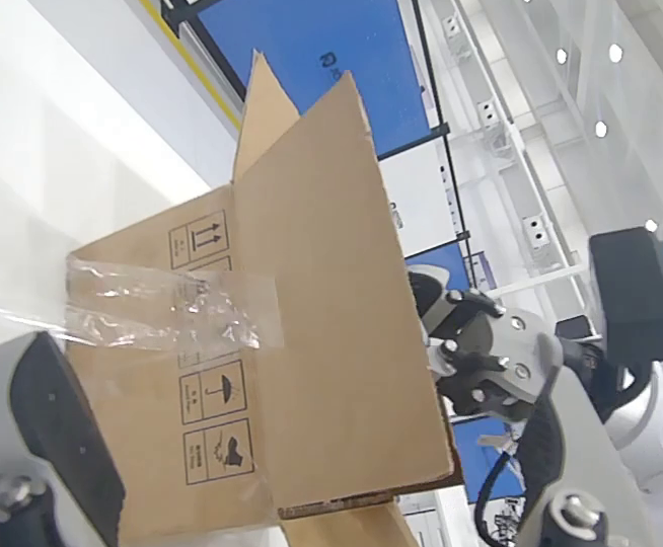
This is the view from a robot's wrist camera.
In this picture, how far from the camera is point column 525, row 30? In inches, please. Around 288.4 inches.
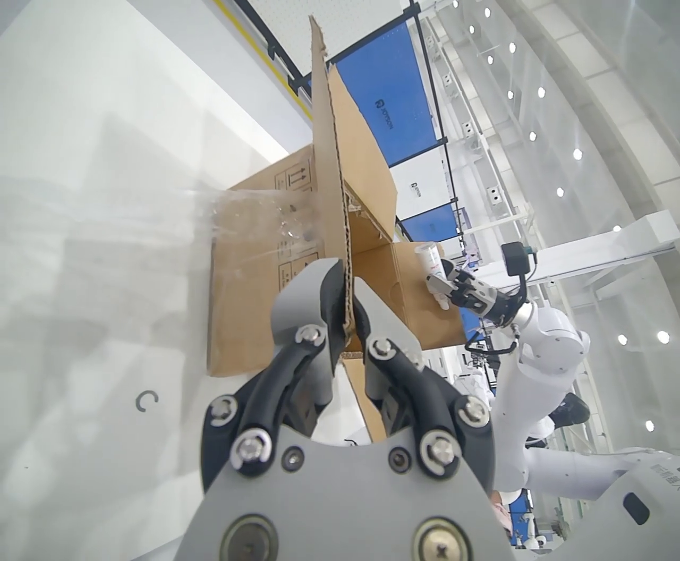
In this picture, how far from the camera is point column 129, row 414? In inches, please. Around 8.1 inches.
